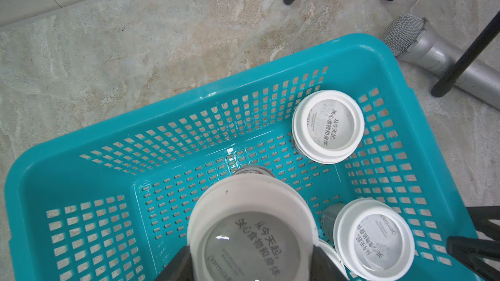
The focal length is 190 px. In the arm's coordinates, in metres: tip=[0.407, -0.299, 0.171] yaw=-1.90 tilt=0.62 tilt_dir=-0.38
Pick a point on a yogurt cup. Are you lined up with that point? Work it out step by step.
Yogurt cup: at (248, 200)
Spot straight below the gripper: (254, 252)
Offset right in the picture ~ -0.002 m
Offset up in the picture ~ 0.026 m
Picture right, in the arm's axes = (cos(yaw), sin(yaw)) = (cos(-1.90), sin(-1.90)) = (-0.323, -0.946)
Picture up, in the arm's axes = (-sin(yaw), cos(yaw)) = (0.946, -0.323)
Move = offset right * picture right + offset up * picture up = -0.002 * (-0.323, -0.946) + 0.026 * (0.946, -0.323) = (0.025, -0.007) m
Goal = tip + move = (0.407, -0.299) + (0.025, -0.007) = (0.432, -0.306) m
Distance to move = sqrt(0.025**2 + (-0.007)**2) = 0.026 m
Lined up (within 0.02 m)? 0.026 >= 0.02, so no
